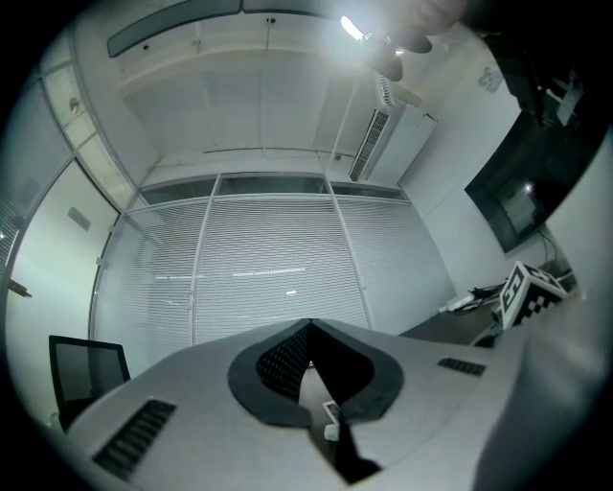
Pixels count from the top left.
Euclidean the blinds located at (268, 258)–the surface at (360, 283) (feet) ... 2.5
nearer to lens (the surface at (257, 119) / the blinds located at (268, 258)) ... blinds located at (268, 258)
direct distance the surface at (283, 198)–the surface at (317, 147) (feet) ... 4.1
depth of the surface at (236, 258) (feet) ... 3.4
